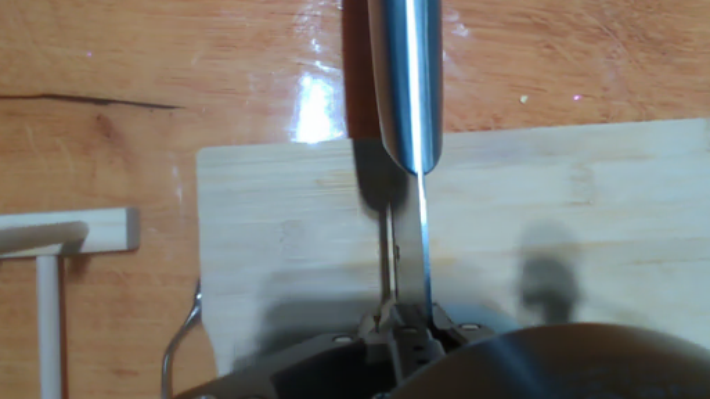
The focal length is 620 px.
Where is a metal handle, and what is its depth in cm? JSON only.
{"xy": [404, 81], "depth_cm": 17.7}
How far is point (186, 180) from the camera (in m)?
0.303
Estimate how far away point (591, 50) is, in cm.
30.7
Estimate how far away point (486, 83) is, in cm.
30.6
